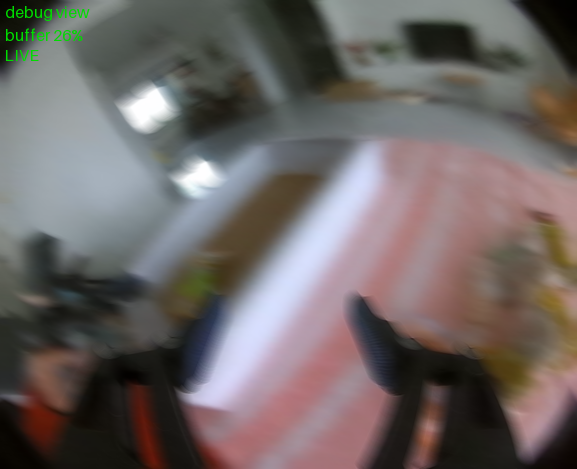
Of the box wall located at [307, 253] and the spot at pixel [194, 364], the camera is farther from the box wall located at [307, 253].
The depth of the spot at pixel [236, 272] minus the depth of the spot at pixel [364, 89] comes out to -170 cm.
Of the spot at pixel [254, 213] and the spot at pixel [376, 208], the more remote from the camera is the spot at pixel [254, 213].
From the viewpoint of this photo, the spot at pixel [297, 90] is 323 cm away.
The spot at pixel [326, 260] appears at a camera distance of 32 cm.
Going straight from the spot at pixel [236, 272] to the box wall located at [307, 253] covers 14 cm.
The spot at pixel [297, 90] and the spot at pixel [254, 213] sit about 377 cm from each other.
